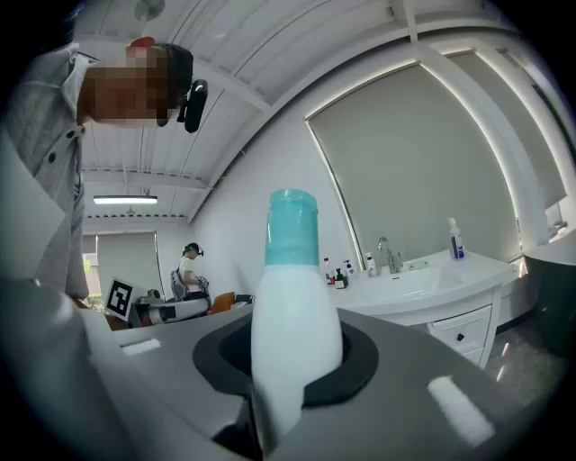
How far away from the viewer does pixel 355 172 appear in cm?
107.6

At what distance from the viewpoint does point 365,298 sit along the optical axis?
0.614 meters

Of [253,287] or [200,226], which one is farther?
[200,226]

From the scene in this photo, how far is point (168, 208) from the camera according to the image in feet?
8.471

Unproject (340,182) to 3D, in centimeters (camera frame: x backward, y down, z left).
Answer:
(-116.6, -46.4, -47.3)

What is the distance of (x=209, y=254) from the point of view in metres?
2.618

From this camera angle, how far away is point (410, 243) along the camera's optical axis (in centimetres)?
83.3

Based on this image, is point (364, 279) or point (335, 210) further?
point (335, 210)

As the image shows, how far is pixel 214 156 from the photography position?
1815 millimetres

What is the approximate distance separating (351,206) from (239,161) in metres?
1.710

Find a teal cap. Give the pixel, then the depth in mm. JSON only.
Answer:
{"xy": [292, 230], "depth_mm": 64}

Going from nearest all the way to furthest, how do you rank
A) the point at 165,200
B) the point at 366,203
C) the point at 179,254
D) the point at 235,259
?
1. the point at 366,203
2. the point at 235,259
3. the point at 165,200
4. the point at 179,254

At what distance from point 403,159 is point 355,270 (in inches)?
37.77

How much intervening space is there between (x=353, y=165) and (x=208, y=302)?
4.408 feet

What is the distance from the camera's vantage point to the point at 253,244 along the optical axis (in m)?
1.694

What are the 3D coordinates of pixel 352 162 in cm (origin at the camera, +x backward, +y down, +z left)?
(-108.0, -63.1, -56.7)

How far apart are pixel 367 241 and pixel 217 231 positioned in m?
2.350

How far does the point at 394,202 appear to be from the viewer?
0.897 m
